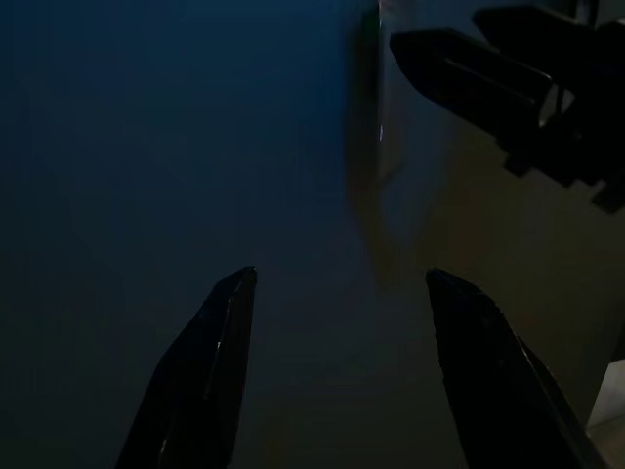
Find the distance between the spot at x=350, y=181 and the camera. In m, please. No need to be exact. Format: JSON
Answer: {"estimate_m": 0.24}
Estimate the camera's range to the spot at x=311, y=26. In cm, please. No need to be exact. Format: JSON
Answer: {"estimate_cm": 21}
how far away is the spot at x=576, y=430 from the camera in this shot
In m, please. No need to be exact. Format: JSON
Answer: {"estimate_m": 0.06}
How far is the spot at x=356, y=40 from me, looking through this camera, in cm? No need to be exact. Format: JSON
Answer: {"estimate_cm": 22}
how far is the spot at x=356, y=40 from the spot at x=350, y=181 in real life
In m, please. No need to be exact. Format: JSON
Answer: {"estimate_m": 0.08}
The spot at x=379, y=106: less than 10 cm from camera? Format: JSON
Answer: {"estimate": false}
